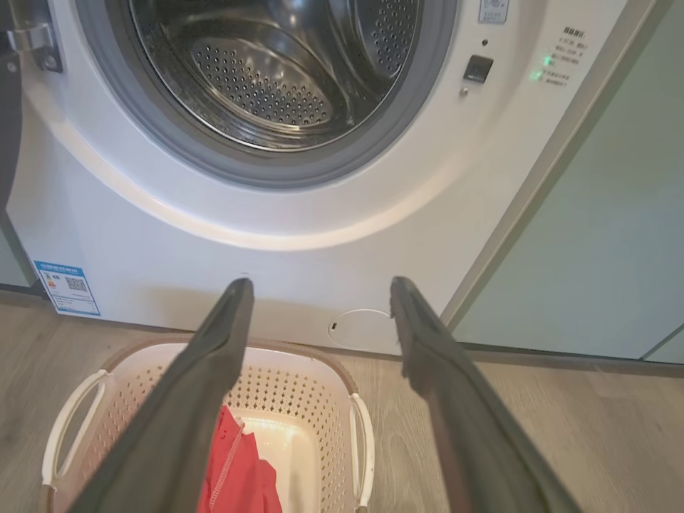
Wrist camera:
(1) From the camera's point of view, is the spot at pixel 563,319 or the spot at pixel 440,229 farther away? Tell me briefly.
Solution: Looks like the spot at pixel 563,319.
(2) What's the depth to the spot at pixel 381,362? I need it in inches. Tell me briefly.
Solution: Depth: 25.2 in.
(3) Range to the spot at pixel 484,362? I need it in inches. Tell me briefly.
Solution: That's 27.5 in.
